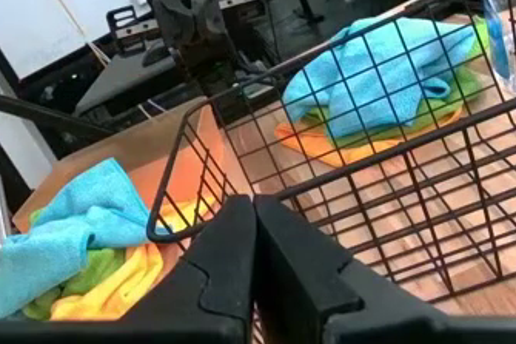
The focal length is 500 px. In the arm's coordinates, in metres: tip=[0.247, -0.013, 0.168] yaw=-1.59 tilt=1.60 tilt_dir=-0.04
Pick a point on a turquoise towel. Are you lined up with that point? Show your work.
Turquoise towel: pixel (96, 215)
Spot straight below the gripper: below the image
Offset right in the image ~ -0.192 m
Offset up in the image ~ 0.351 m
Image right, in the arm's axes = (cos(yaw), sin(yaw)) = (cos(-1.59), sin(-1.59)) = (-0.019, -1.000)
Image up, in the arm's axes = (-sin(yaw), cos(yaw)) = (1.000, -0.019)
Move = offset right * image right + offset up * image up = -0.192 * (-0.019, -1.000) + 0.351 * (1.000, -0.019) = (0.355, 0.185) m
New position = tip + move = (0.247, -0.013) + (0.355, 0.185) = (0.602, 0.172) m
Distance to move = sqrt(0.355**2 + 0.185**2) = 0.400 m
Lined up (within 0.02 m)? 0.400 >= 0.02, so no
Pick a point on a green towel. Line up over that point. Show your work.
Green towel: pixel (105, 259)
Spot straight below the gripper: below the image
Offset right in the image ~ -0.186 m
Offset up in the image ~ 0.303 m
Image right, in the arm's axes = (cos(yaw), sin(yaw)) = (cos(-1.59), sin(-1.59)) = (-0.019, -1.000)
Image up, in the arm's axes = (-sin(yaw), cos(yaw)) = (1.000, -0.019)
Move = offset right * image right + offset up * image up = -0.186 * (-0.019, -1.000) + 0.303 * (1.000, -0.019) = (0.307, 0.180) m
New position = tip + move = (0.247, -0.013) + (0.307, 0.180) = (0.554, 0.167) m
Distance to move = sqrt(0.307**2 + 0.180**2) = 0.356 m
Lined up to begin with (within 0.02 m)? 0.356 >= 0.02, so no
